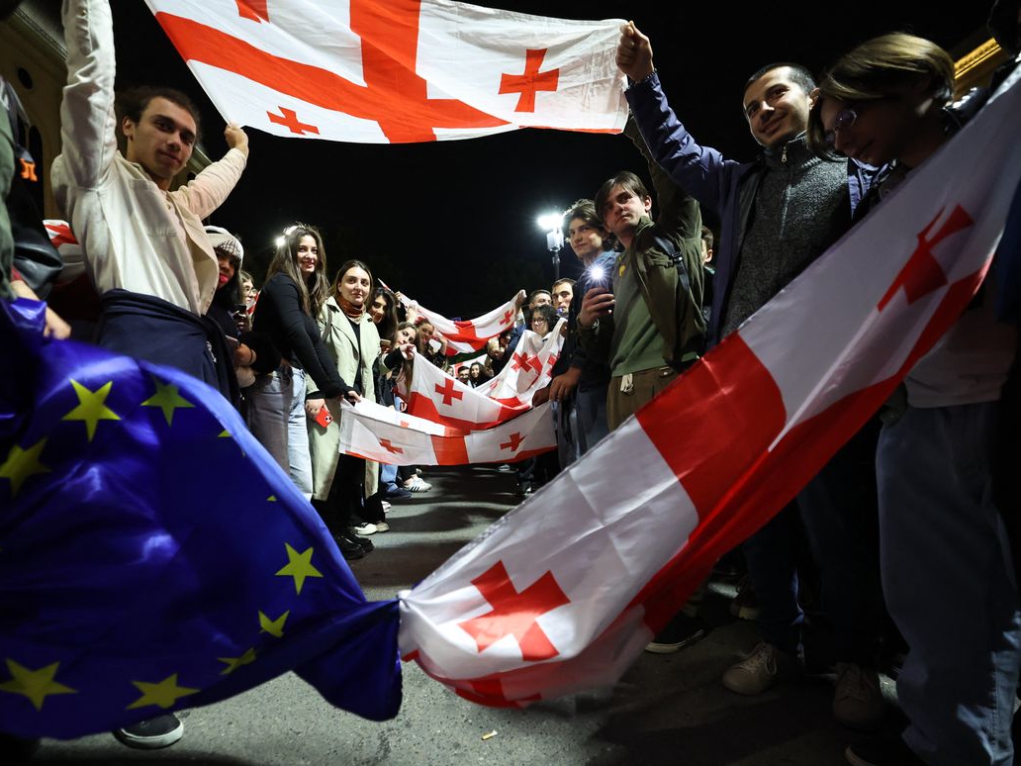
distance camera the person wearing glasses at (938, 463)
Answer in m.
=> Measured from the camera, the person wearing glasses at (938, 463) is 1.3 m away.
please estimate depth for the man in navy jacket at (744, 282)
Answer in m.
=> In this image, the depth of the man in navy jacket at (744, 282) is roughly 1.8 m.
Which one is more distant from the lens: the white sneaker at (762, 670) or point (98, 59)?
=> Ranking the white sneaker at (762, 670) and point (98, 59) by depth, the farther comes out as the white sneaker at (762, 670).
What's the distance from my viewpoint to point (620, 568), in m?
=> The camera is separated from point (620, 568) by 1.2 m.
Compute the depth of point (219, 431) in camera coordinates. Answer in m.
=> The estimated depth of point (219, 431) from the camera is 1.2 m.
